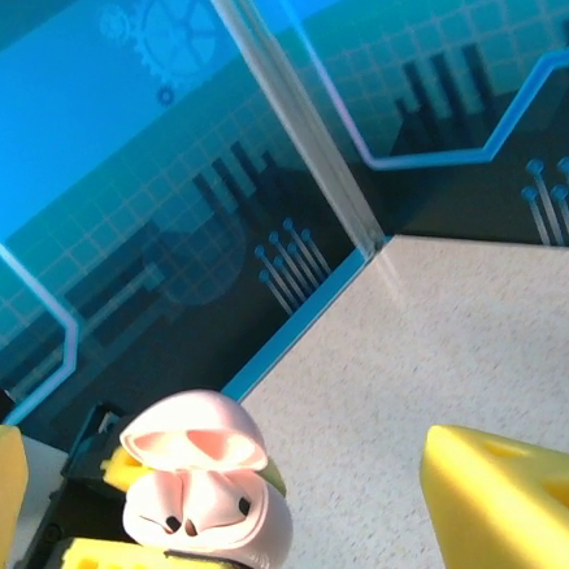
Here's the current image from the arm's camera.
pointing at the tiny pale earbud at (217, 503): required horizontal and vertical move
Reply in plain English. Adjust 0.1 centimeters left and 4.1 centimeters down.
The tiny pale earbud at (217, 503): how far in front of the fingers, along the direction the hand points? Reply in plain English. About 2.1 centimeters along the axis.
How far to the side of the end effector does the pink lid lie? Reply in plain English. Estimate: 0.5 centimeters left.
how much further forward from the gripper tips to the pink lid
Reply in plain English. Estimated 3.5 centimeters.
